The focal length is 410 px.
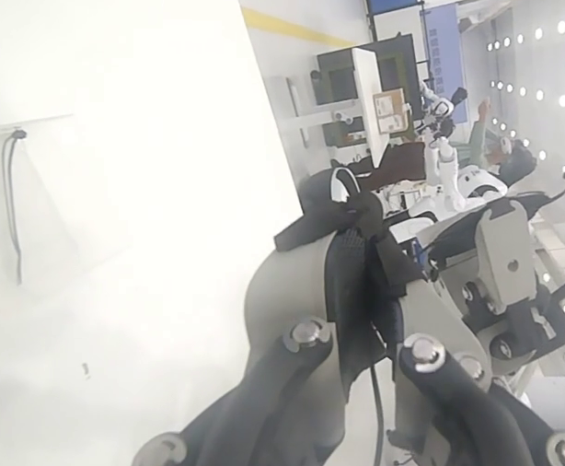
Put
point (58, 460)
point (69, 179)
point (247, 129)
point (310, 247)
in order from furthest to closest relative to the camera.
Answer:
point (247, 129) > point (69, 179) > point (58, 460) > point (310, 247)

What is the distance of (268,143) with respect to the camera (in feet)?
2.313

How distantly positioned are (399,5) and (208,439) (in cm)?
651.7

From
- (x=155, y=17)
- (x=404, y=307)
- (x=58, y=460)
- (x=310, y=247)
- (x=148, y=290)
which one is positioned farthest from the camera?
(x=155, y=17)

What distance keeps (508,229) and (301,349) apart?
0.105 meters

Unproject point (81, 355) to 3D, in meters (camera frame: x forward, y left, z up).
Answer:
(0.326, 0.134, -0.087)

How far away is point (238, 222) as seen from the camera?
0.567 metres

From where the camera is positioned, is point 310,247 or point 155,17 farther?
point 155,17

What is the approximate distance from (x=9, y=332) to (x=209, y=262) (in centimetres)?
21.8

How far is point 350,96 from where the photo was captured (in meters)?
3.226

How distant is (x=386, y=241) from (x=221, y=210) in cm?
41.2

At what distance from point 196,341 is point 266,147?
359 millimetres

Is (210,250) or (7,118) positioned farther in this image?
(210,250)

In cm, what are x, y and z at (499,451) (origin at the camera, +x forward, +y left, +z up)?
(6.2, -3.7, -3.7)

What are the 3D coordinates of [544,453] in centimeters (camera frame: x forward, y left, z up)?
(6.3, -4.6, -3.9)

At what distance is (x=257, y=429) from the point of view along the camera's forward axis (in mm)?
77

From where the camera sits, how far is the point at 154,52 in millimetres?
467

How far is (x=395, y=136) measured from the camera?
103.56 inches

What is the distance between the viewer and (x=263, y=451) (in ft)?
0.248

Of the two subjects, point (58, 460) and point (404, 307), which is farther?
point (58, 460)

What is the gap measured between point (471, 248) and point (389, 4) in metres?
6.407

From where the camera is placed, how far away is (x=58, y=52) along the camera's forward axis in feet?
1.185

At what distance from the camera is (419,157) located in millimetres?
2505
